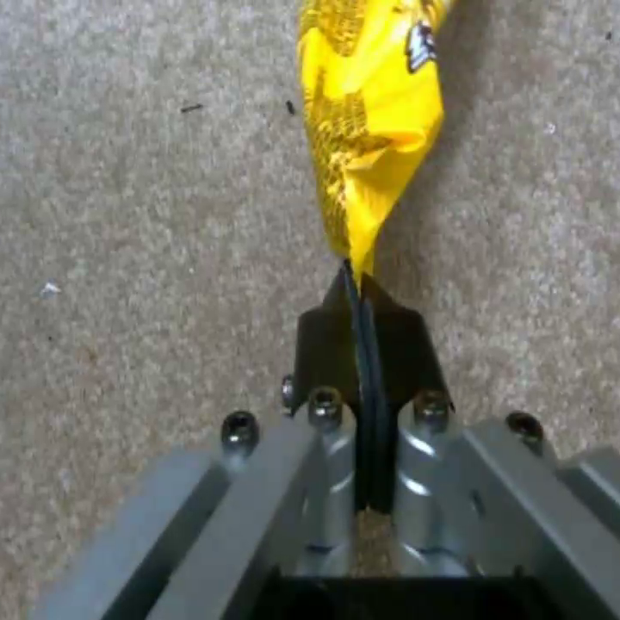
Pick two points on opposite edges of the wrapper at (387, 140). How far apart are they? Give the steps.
True size ≈ 3.9 cm
Edge pixels: (308, 140), (435, 140)
Size in the image = 435 − 308 = 127 px
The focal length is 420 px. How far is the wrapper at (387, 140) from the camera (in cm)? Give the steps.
Depth = focal length × true size / size in the image = 420 × 3.9 / 127 = 12.9 cm
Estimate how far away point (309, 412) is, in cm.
9.2
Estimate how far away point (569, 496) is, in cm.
6.6
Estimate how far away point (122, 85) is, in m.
0.160
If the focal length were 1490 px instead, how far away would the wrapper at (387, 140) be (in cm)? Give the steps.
Depth = focal length × true size / size in the image = 1490 × 3.9 / 127 = 45.8 cm
